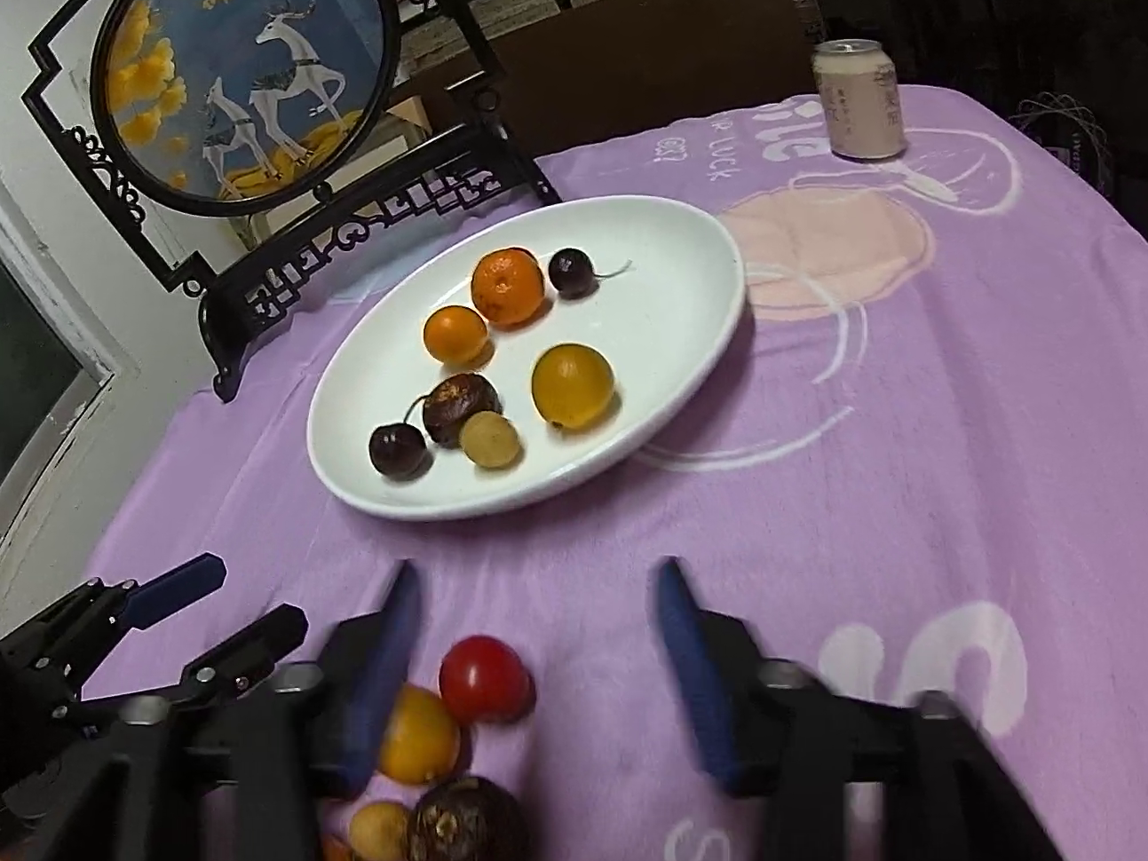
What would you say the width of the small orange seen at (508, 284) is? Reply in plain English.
The small orange seen at (508, 284) has a width of 4.3 centimetres.
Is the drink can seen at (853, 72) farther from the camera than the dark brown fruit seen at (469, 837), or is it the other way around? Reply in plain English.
In terms of distance to the camera, between the drink can seen at (853, 72) and the dark brown fruit seen at (469, 837) the larger belongs to the drink can.
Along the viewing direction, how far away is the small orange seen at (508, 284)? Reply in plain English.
From where the picture was taken, the small orange seen at (508, 284) is about 30.6 centimetres away.
